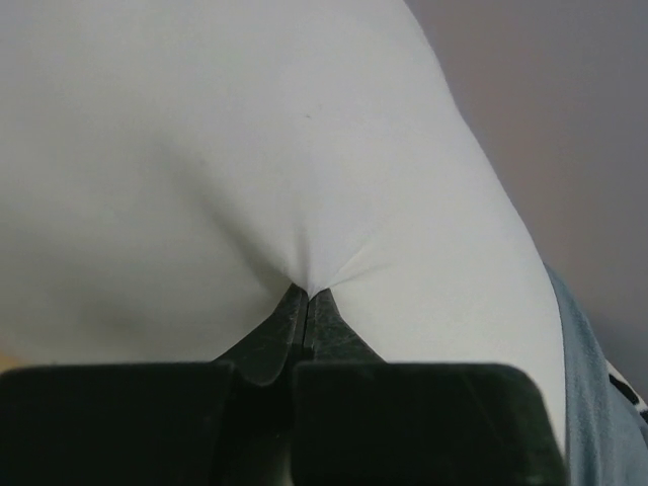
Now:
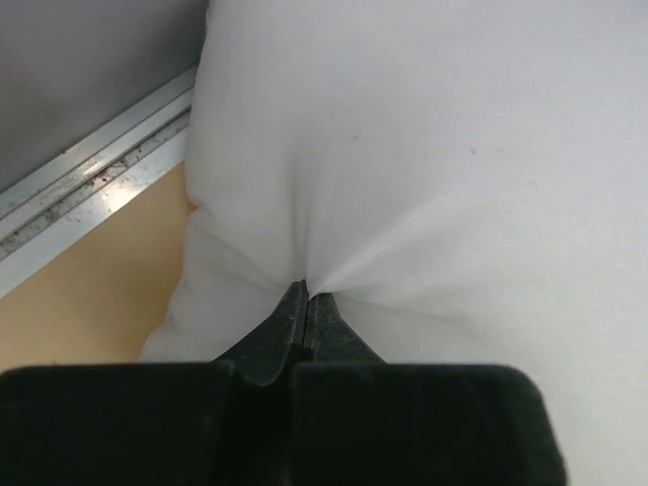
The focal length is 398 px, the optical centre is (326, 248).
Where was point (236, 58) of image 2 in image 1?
out of view
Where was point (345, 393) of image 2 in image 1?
on the gripper
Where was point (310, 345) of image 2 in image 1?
on the gripper
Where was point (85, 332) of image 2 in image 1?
out of view
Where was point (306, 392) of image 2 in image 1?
on the gripper
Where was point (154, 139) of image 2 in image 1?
out of view
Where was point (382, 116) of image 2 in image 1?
out of view
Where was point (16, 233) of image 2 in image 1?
out of view
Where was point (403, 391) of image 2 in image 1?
on the gripper
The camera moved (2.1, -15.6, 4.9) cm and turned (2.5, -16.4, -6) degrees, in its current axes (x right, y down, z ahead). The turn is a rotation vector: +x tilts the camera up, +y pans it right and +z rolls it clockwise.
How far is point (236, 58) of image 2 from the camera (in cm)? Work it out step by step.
Same point in image 1: out of view, so can't triangulate
Estimated depth ≈ 19.2 cm
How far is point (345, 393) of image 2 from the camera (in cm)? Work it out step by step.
Same point in image 1: it moves with the camera, so can't triangulate
Estimated depth ≈ 3.3 cm
